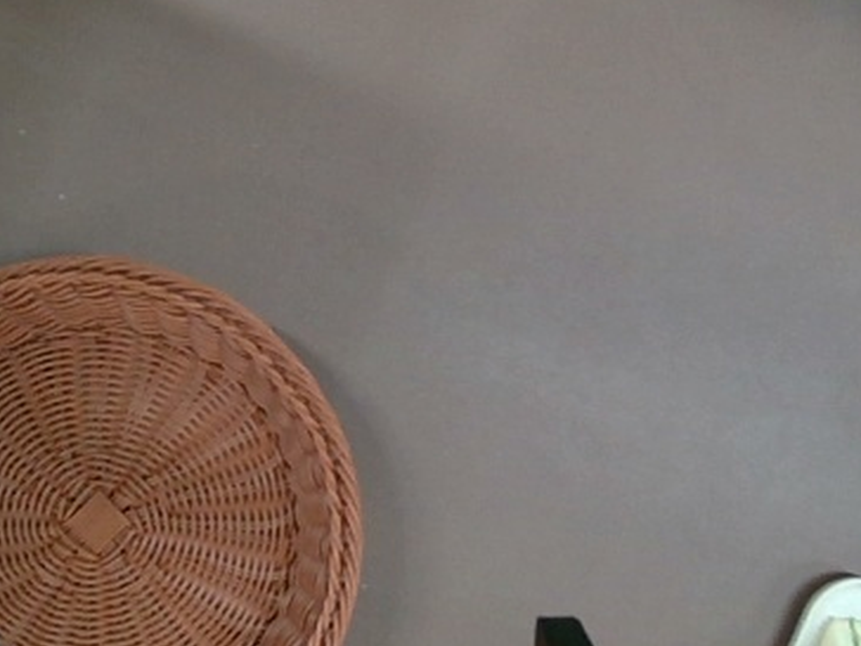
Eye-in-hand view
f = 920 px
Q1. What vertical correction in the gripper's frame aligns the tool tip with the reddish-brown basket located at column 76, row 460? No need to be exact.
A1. down: 8 centimeters

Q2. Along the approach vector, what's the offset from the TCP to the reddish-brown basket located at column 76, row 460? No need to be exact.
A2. approx. 34 centimeters

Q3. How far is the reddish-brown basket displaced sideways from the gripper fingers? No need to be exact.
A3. left: 17 centimeters

